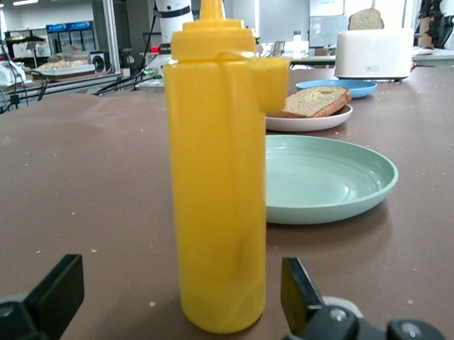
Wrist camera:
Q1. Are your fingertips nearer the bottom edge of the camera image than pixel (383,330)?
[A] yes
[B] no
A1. B

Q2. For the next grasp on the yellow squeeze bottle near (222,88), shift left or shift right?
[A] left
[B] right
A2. B

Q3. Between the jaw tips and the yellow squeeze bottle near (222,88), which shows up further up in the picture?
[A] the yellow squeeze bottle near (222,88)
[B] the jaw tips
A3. A

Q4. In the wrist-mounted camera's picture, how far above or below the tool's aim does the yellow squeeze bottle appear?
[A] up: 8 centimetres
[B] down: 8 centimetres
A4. A

